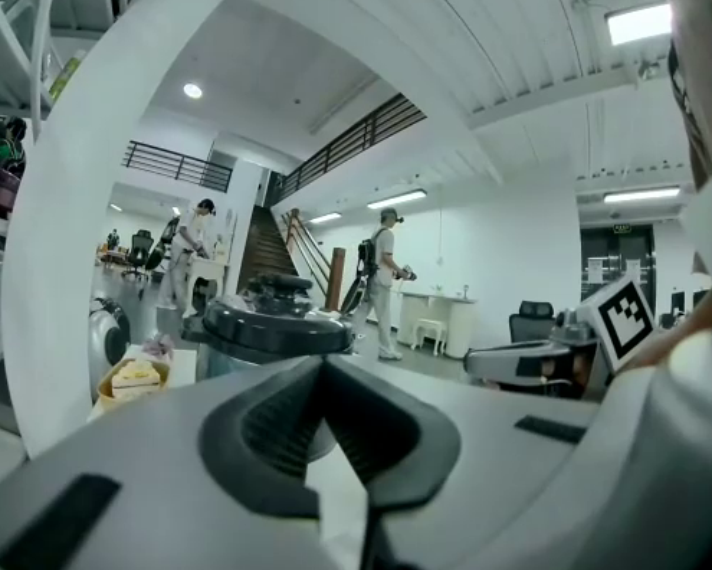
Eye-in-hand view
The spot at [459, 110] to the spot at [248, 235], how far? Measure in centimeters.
roughly 267 cm
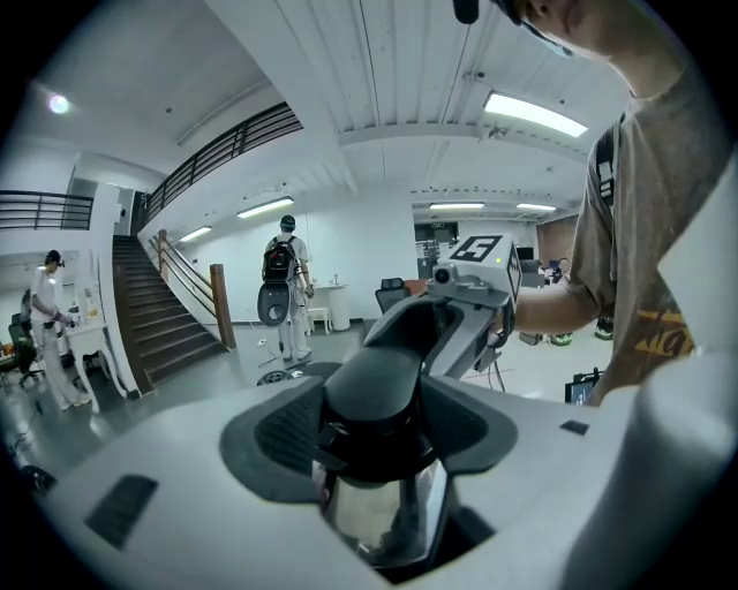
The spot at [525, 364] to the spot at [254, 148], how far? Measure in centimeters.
roughly 440 cm
